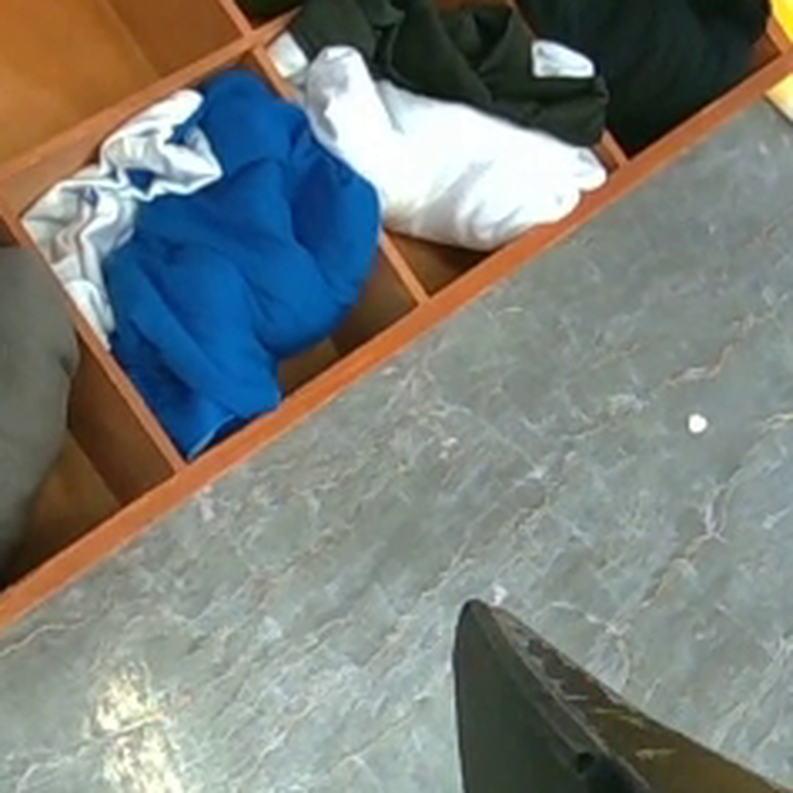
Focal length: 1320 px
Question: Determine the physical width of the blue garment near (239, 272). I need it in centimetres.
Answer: 5.6 cm

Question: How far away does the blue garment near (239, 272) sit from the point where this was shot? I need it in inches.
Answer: 12.8 in

